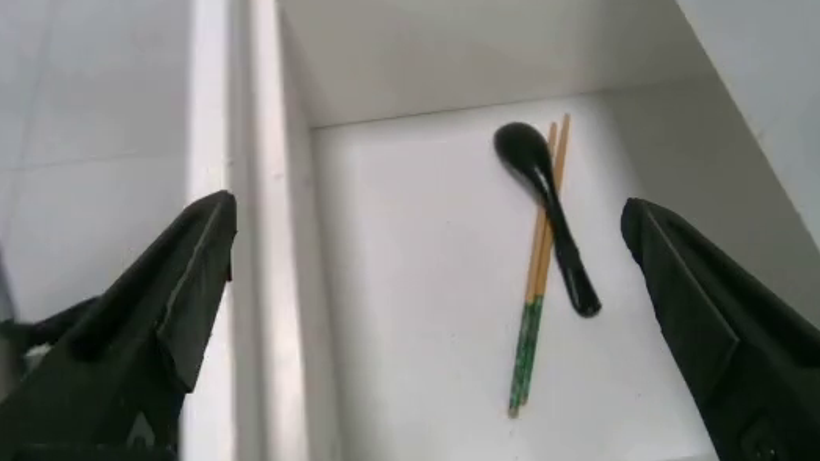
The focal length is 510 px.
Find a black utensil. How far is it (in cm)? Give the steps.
Position in the image: (519, 145)
Edges: (510, 124), (600, 306)
Apparent size = √((600 − 510)² + (306 − 124)²) = 203 px
True size ≈ 15.4 cm
Depth = focal length × true size / apparent size = 510 × 15.4 / 203 = 38.7 cm
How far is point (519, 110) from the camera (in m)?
0.431
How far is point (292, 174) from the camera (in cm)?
28.5
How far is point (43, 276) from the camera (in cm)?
80.8
